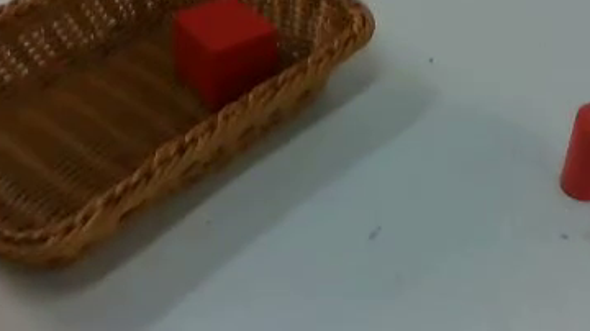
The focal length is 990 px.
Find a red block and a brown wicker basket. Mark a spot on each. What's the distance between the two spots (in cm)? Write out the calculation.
Red block: pixel (223, 40), depth ~ 62.1 cm
Brown wicker basket: pixel (41, 118), depth ~ 64.2 cm
Gap in the image plane ~ 12.8 cm
Depth gap = 64.2 - 62.1 = 2.1 cm
Total distance = sqrt(gap in the image plane**2 + depth gap**2) = sqrt(12.8**2 + 2.1**2) = 13.0 cm
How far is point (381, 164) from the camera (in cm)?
64.0
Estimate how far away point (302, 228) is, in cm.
59.8
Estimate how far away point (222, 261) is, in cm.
57.7
